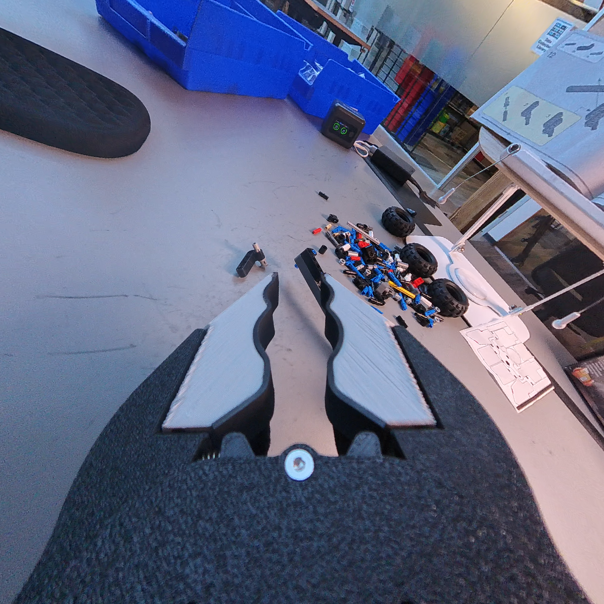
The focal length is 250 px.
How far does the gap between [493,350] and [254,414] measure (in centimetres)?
37.5

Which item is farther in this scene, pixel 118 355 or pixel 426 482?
pixel 118 355

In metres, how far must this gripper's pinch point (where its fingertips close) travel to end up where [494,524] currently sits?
0.125

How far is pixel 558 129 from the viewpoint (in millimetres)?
292

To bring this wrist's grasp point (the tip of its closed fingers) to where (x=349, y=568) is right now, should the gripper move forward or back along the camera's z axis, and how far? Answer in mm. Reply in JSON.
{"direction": "back", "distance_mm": 113}

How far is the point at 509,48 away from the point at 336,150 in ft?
14.196

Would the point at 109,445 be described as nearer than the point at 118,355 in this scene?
Yes

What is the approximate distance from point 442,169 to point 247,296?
216.48 inches

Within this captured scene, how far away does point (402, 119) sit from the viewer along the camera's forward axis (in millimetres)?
4352

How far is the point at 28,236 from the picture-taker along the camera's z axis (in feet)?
0.528

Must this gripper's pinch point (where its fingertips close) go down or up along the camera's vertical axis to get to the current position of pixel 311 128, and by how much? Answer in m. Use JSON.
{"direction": "up", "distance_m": 0.348}

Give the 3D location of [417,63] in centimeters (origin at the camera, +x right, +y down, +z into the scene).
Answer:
(181.3, -375.3, 398.5)

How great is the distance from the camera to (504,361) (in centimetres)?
32.9

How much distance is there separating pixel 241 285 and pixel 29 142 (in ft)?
0.654

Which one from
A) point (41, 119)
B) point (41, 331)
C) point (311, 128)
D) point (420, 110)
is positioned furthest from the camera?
point (420, 110)

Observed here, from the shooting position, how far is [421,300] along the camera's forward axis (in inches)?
12.76

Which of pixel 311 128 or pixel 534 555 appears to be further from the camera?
pixel 311 128

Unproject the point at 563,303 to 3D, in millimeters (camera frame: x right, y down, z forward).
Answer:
(1758, 7, 1705)

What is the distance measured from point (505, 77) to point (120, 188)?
463.2 cm

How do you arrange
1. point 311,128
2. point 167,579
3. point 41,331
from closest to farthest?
point 167,579 → point 41,331 → point 311,128

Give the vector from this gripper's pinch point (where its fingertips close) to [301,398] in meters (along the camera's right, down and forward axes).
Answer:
(0.000, 0.084, 0.029)

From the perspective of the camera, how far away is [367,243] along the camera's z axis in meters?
0.341

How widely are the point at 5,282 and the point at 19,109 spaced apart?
0.154 m

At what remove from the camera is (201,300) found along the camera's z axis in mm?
190

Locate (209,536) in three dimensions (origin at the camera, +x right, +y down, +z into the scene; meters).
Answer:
(-0.015, 0.039, 0.042)

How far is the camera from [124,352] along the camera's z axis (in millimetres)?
148

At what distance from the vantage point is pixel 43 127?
200 millimetres
